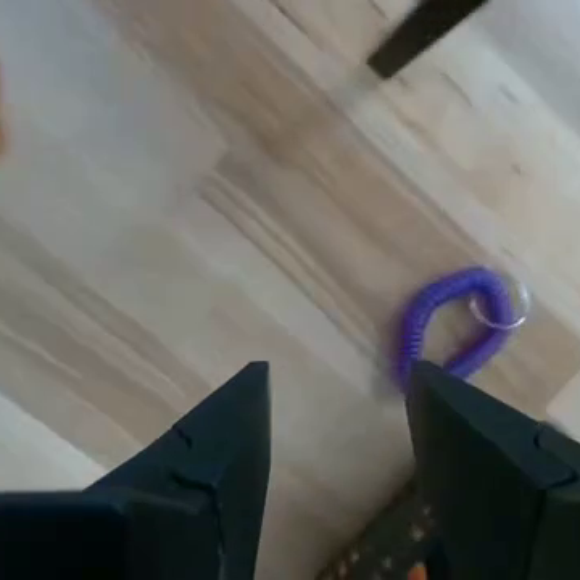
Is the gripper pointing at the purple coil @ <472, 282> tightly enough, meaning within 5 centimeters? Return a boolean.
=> false
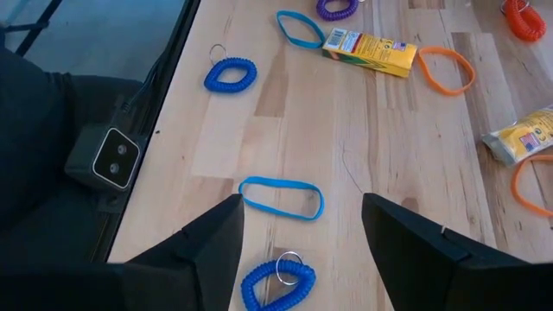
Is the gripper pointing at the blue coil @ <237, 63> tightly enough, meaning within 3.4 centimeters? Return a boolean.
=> false
